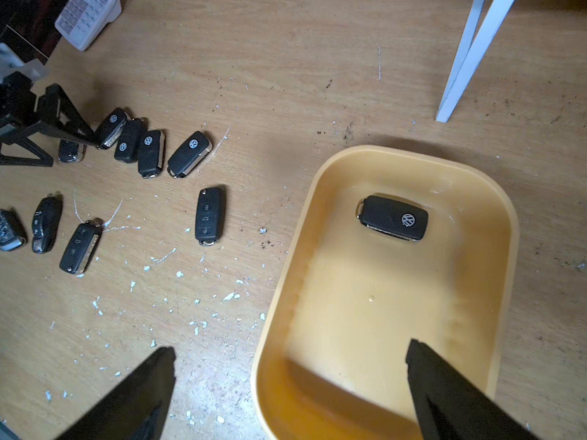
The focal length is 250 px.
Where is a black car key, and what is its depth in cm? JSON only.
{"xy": [394, 217], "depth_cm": 25.3}
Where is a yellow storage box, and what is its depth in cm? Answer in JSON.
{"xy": [510, 243], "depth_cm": 19.1}
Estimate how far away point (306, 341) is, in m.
0.257
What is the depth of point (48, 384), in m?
0.311
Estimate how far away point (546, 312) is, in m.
0.224
